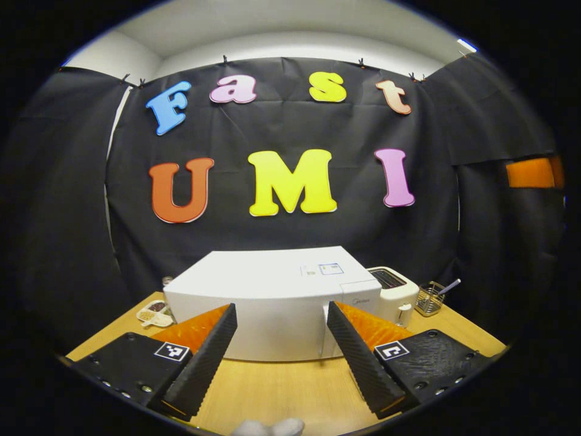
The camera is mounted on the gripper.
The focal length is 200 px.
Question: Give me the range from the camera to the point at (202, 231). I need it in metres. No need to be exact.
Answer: roughly 0.70m

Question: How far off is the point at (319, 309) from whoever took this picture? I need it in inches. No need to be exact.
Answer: roughly 11in

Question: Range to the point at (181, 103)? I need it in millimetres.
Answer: roughly 650mm

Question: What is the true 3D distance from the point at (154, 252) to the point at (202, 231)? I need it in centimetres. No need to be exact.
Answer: roughly 26cm

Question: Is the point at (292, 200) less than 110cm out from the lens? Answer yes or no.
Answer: yes

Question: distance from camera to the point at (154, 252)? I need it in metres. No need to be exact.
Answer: roughly 0.66m

